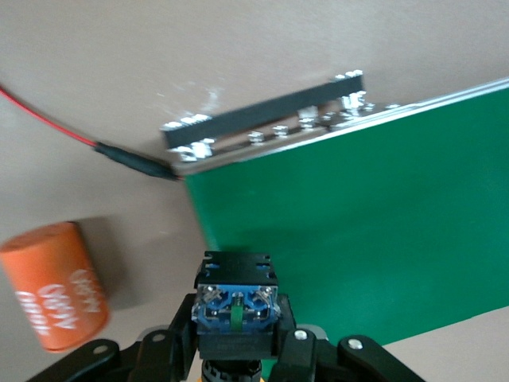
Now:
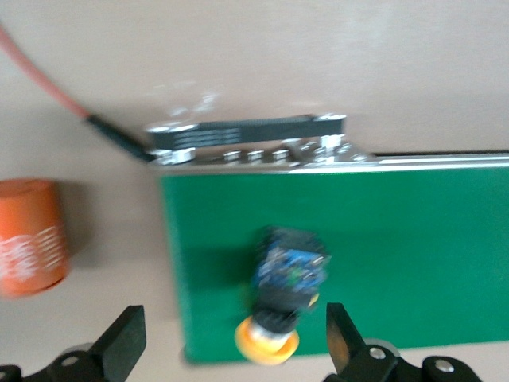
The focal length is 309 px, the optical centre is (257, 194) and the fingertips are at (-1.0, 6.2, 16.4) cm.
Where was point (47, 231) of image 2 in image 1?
[77, 275]
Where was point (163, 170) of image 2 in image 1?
[187, 168]
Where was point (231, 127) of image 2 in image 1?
[247, 108]
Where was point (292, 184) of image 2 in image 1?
[326, 150]
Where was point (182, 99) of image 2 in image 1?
[186, 101]
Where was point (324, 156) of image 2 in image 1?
[351, 115]
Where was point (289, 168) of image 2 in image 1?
[319, 133]
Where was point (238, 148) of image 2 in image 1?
[259, 131]
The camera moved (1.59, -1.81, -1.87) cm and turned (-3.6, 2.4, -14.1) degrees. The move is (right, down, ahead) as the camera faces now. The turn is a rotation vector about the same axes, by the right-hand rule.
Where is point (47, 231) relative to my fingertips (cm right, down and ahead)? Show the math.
Same point in image 1: (77, 275)
Lens distortion: small
Without the rotation = (77, 275) rotated by (3.6, -2.4, 14.1) degrees = (49, 208)
Disparity in y = 208 - 231 = -23 px
Pixels from centre = 208 - 194 = 14 px
Depth = (focal length × move down - pixels from centre × move ahead) / disparity = (309 × (-1.81) - 14 × (-1.87)) / (-23) = (-559.29 - (-26.18)) / (-23) = -533.11 / (-23) = 23.2 cm
Right of the camera = (x - centre x) × depth / focal length = (47 - 257) × 23.2 / 309 = -15.8 cm
Down from the camera = (y - centre y) × depth / focal length = (231 - 194) × 23.2 / 309 = 2.8 cm
Offset = (right, down, depth) - fingertips = (-15.8, 2.8, 23.2) - (-1.0, 6.2, 16.4) = (-14.8, -3.4, 6.8) cm
Between the fingers? no
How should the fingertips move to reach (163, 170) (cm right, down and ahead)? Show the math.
Same point in image 1: (187, 168)
Lens distortion: small
Without the rotation = (187, 168) rotated by (3.6, -2.4, 14.1) degrees = (184, 130)
Disparity in y = 130 - 170 = -40 px
Pixels from centre = 130 - 194 = -64 px
Depth = (focal length × move down - pixels from centre × move ahead) / disparity = (309 × (-1.81) - (-64) × (-1.87)) / (-40) = (-559.29 - 119.68) / (-40) = -678.97 / (-40) = 17.0 cm
Right of the camera = (x - centre x) × depth / focal length = (163 - 257) × 17.0 / 309 = -5.2 cm
Down from the camera = (y - centre y) × depth / focal length = (170 - 194) × 17.0 / 309 = -1.3 cm
Offset = (right, down, depth) - fingertips = (-5.2, -1.3, 17.0) - (-1.0, 6.2, 16.4) = (-4.2, -7.5, 0.6) cm
Between the fingers? no
